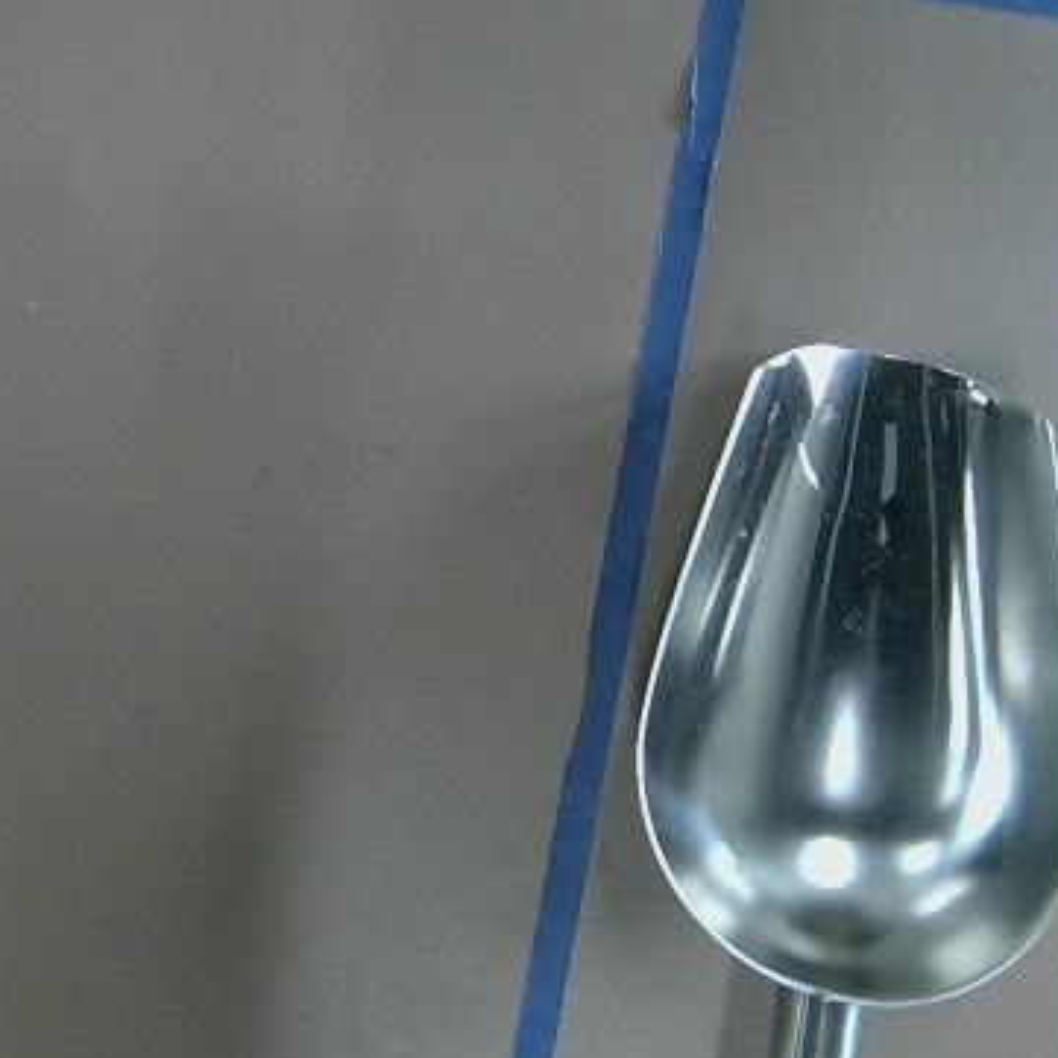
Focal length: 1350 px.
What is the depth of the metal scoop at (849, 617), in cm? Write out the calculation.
Physical span ≈ 14.8 cm
Endpoints: (826, 348), (882, 1002)
Apparent span = sqrt((882 - 826)^2 + (1002 - 348)^2) = 656 px
Depth = focal length * physical span / apparent span = 1350 * 14.8 / 656 = 30.5 cm
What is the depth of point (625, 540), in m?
0.34
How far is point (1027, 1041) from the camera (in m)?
0.33
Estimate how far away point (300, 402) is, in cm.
34.0
